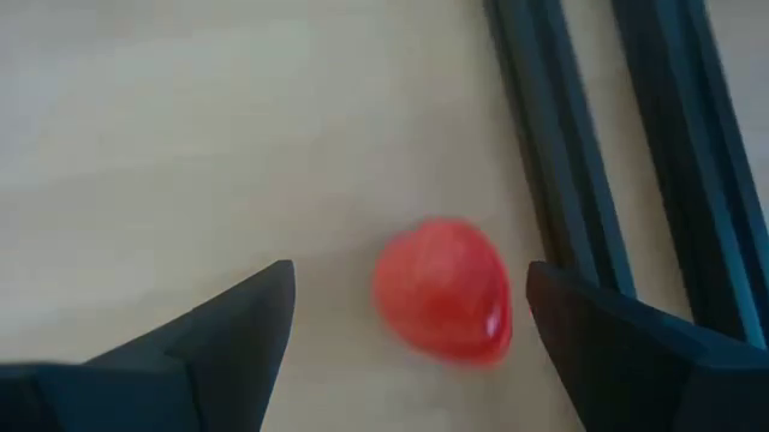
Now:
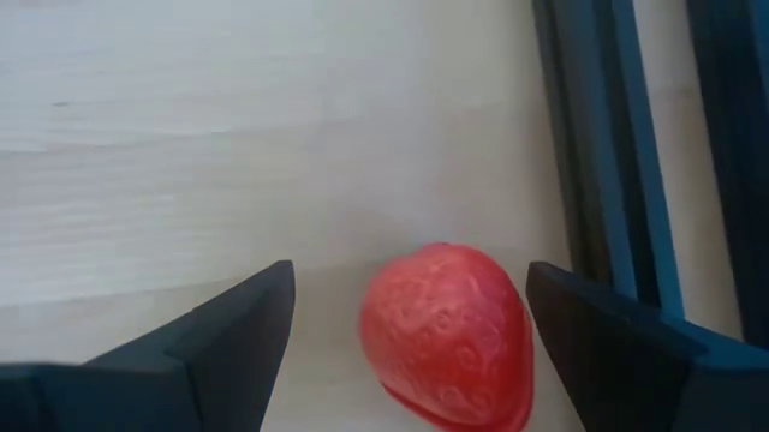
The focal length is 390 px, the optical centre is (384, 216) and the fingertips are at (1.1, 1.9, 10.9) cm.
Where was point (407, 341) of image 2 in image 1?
[413, 305]
